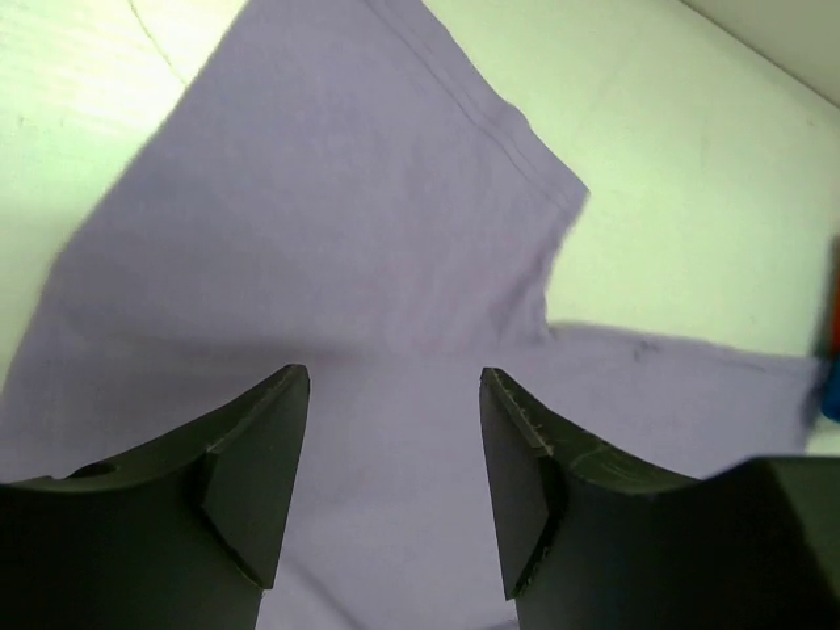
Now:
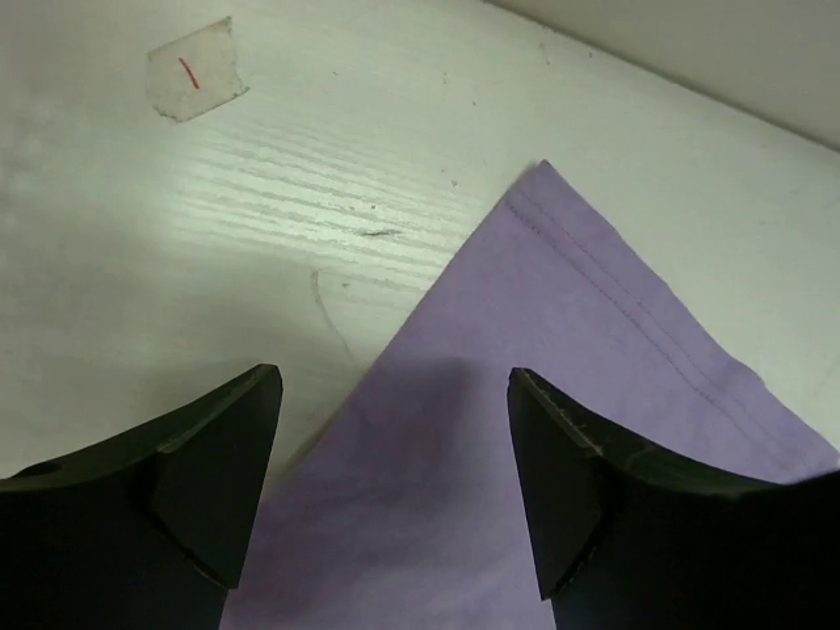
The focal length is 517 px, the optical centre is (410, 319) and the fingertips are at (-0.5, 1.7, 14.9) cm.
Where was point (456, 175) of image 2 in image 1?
out of view
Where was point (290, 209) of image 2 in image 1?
out of view
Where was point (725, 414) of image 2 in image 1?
[502, 149]
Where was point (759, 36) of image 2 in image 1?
out of view
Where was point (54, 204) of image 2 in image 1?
out of view
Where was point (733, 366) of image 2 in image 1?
[505, 107]
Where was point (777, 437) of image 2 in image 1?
[541, 172]
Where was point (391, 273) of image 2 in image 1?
out of view
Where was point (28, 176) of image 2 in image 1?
out of view
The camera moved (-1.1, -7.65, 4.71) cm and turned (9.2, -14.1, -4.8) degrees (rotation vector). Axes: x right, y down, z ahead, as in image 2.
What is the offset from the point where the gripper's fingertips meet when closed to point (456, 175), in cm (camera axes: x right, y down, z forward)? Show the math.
Match in image 1: out of view, so can't triangulate
Depth by eye ≈ 17.1 cm
Right of the camera = (x − centre x) × depth / focal length = (456 − 410) × 17.1 / 517 = 1.5 cm
Down from the camera = (y − centre y) × depth / focal length = (175 − 319) × 17.1 / 517 = -4.8 cm
Offset = (right, down, depth) − fingertips = (1.5, -4.8, 17.1) − (-0.5, 1.7, 14.9) = (2.0, -6.5, 2.2) cm
Between the fingers? no
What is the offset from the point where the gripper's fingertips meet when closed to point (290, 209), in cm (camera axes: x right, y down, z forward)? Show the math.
Match in image 1: out of view, so can't triangulate
Depth by eye ≈ 15.9 cm
Right of the camera = (x − centre x) × depth / focal length = (290 − 410) × 15.9 / 517 = -3.7 cm
Down from the camera = (y − centre y) × depth / focal length = (209 − 319) × 15.9 / 517 = -3.4 cm
Offset = (right, down, depth) − fingertips = (-3.7, -3.4, 15.9) − (-0.5, 1.7, 14.9) = (-3.2, -5.1, 1.0) cm
Between the fingers? no
